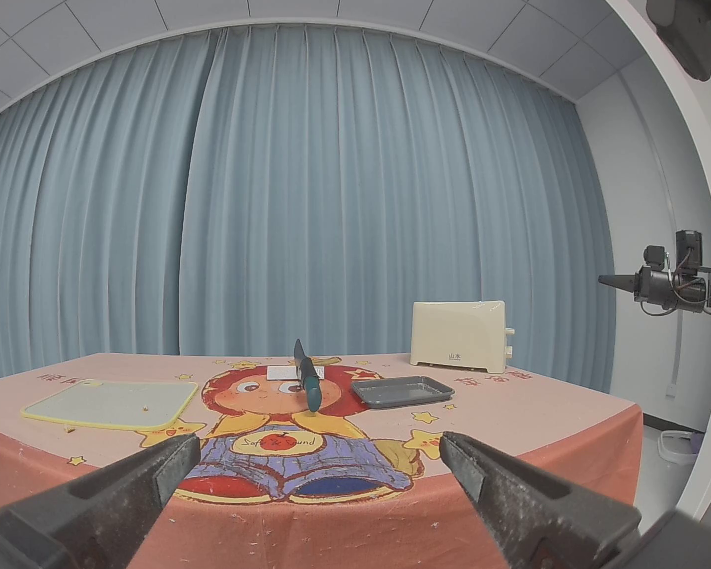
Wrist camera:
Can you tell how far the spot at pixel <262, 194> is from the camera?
Approx. 1211 millimetres
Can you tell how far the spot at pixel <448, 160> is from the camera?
Approx. 1479 millimetres
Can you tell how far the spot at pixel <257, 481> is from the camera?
Approx. 171 millimetres
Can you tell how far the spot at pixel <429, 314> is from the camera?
Approx. 630 millimetres
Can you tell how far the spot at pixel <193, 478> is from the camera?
Approx. 157 millimetres
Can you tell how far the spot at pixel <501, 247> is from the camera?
Approx. 1509 millimetres
